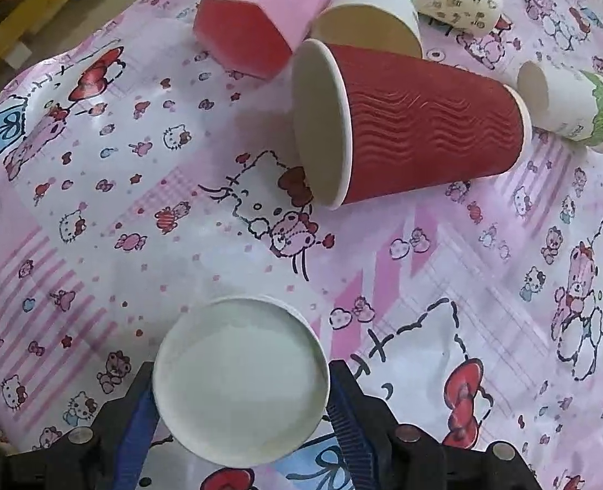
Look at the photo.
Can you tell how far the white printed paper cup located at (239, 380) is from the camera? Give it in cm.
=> 9.2
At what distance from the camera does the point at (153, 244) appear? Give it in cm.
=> 17.4
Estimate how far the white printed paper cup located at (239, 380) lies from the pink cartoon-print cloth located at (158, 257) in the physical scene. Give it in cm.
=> 10.4
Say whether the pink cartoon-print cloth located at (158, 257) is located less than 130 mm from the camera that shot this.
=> No.
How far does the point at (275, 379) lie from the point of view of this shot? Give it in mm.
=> 94
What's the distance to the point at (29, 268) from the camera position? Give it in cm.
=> 15.1
